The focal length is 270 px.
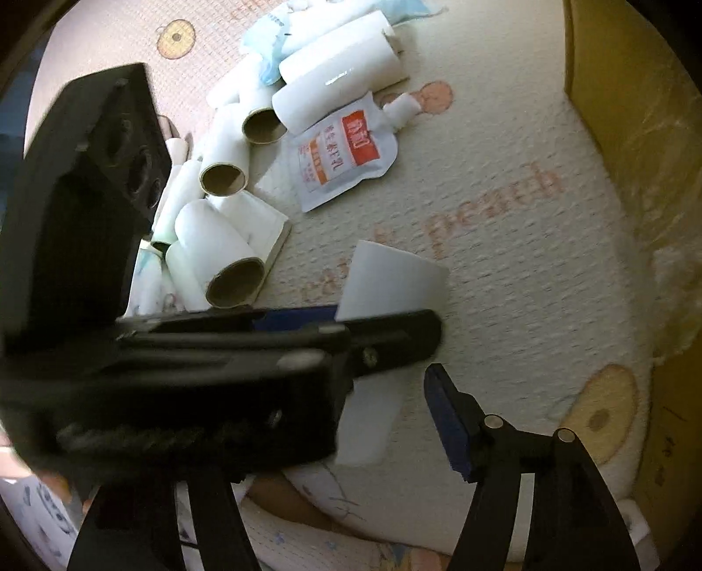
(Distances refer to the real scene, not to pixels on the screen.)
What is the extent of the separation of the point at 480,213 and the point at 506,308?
51mm

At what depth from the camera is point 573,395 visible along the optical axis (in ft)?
0.316

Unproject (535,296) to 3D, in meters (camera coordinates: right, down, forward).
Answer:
(0.092, 0.000, 0.111)

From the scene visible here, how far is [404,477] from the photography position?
0.144 metres

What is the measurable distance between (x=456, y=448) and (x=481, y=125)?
0.542 ft

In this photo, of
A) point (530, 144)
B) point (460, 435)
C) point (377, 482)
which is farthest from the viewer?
point (377, 482)

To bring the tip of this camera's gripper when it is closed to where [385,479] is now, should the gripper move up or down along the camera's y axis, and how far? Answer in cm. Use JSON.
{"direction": "down", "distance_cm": 8.6}

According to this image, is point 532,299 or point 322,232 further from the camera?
point 322,232

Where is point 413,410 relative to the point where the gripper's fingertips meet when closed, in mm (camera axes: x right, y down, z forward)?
(36, 30, 16)

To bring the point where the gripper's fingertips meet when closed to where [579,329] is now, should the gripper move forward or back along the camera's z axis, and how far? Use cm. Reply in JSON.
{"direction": "back", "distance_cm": 3.1}

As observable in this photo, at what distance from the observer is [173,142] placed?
0.265m

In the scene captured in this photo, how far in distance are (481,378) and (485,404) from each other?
0.047 feet

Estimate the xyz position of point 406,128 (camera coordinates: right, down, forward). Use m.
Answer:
(0.036, -0.107, 0.146)

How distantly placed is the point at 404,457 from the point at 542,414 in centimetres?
8.8

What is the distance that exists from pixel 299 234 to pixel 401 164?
0.083 m

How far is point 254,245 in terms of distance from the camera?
0.602ft

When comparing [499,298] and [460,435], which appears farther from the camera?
[499,298]

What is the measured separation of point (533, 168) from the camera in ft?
0.358

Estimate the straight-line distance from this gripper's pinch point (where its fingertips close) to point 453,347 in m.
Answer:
0.053

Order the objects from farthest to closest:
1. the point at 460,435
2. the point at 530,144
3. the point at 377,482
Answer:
the point at 377,482 → the point at 530,144 → the point at 460,435

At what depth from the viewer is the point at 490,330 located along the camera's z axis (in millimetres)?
123

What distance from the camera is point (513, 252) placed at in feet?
0.386

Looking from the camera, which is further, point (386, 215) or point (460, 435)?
point (386, 215)

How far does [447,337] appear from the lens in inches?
5.26

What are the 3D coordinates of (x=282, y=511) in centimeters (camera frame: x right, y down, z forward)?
(-5.2, 16.4, 15.3)

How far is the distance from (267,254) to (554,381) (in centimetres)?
19.4

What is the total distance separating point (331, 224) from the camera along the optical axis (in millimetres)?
171
